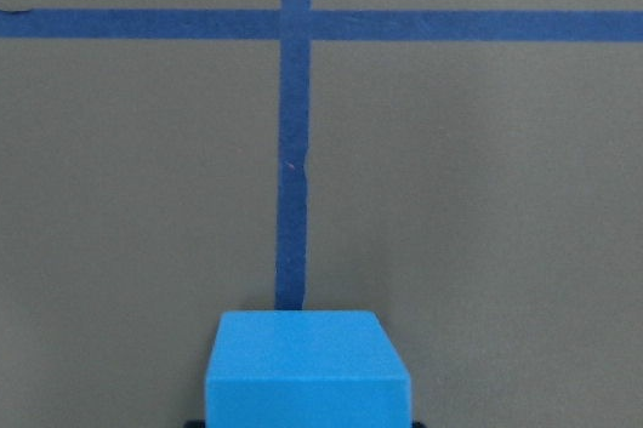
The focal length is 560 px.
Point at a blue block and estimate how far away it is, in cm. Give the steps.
Location: (291, 374)
Edges: (206, 374), (408, 374)
Size in the image = 408 − 206 = 202 px
Physical size ≈ 4.7 cm
Depth = focal length × physical size / size in the image = 560 × 4.7 / 202 = 13.0 cm
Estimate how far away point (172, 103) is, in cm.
18.9
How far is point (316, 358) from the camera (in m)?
0.138
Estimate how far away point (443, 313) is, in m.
0.184
